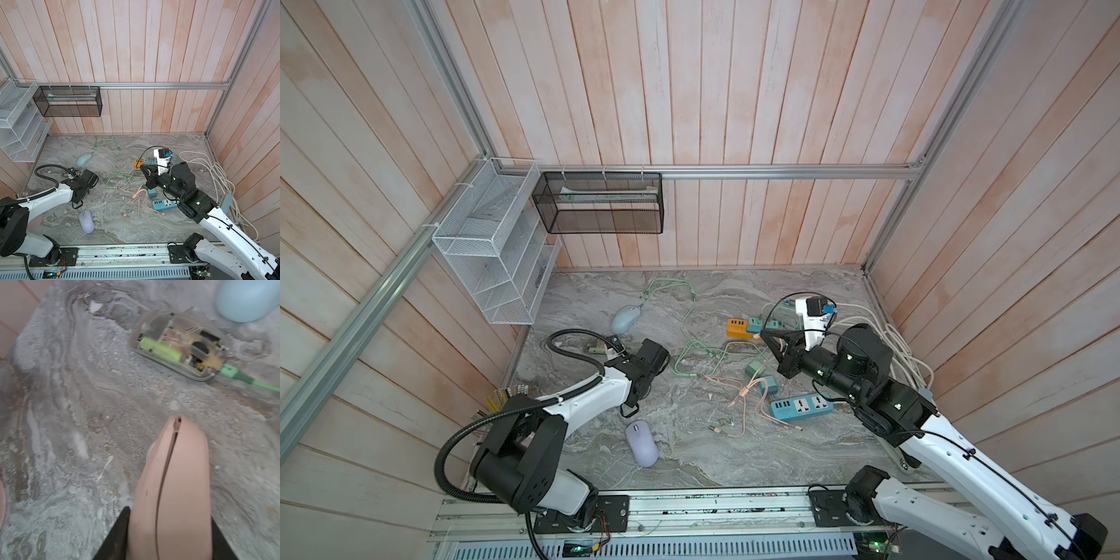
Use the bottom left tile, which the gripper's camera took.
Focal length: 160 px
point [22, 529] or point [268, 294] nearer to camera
point [268, 294]
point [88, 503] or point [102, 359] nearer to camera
point [88, 503]
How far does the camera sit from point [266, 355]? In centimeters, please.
13.5
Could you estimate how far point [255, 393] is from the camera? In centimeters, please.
13.1
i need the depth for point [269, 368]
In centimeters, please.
13.2
